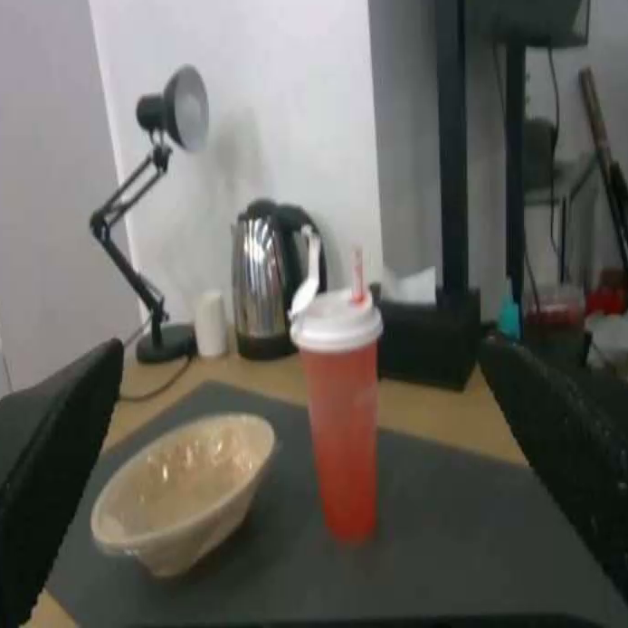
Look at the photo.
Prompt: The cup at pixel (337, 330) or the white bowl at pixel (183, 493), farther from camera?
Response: Measured from the camera, the farther of the cup at pixel (337, 330) and the white bowl at pixel (183, 493) is the white bowl.

